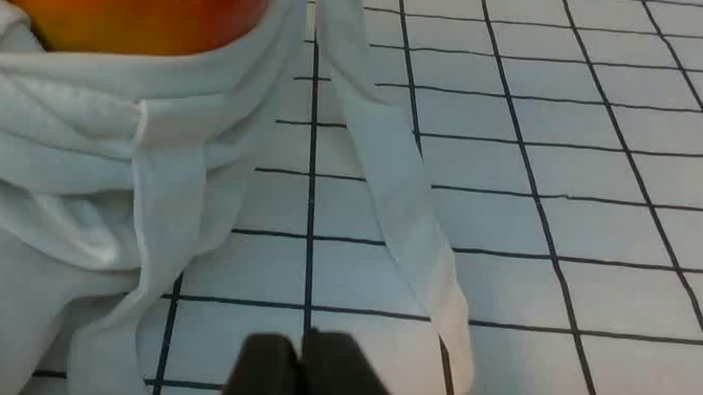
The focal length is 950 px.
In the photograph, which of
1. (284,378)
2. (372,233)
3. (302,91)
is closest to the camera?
(284,378)

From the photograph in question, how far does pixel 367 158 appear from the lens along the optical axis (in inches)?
15.63

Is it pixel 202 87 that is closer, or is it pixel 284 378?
pixel 284 378

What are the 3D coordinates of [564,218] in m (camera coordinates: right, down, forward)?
(0.085, 0.008, 0.391)

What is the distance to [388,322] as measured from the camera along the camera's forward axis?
0.333m

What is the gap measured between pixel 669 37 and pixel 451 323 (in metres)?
0.266

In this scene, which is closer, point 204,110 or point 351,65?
point 204,110

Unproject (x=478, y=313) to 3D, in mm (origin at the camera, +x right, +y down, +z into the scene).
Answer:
(44, 41, 343)

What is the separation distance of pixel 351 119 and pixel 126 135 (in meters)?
0.176

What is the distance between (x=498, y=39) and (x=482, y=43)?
0.036 feet

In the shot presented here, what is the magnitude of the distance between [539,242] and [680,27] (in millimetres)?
214

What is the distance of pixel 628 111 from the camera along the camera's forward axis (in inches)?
18.03

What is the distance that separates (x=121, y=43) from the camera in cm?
24.0

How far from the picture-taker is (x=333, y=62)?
0.419 metres

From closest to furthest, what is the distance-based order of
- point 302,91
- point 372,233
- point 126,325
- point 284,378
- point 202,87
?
1. point 284,378
2. point 202,87
3. point 126,325
4. point 372,233
5. point 302,91

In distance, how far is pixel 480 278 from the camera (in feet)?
1.171

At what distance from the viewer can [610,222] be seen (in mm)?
392

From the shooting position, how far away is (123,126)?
24.2 cm

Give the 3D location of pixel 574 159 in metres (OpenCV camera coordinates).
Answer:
(0.097, -0.017, 0.424)

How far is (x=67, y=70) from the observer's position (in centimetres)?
22.9

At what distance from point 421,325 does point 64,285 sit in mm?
125

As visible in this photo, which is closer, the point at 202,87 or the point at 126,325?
the point at 202,87
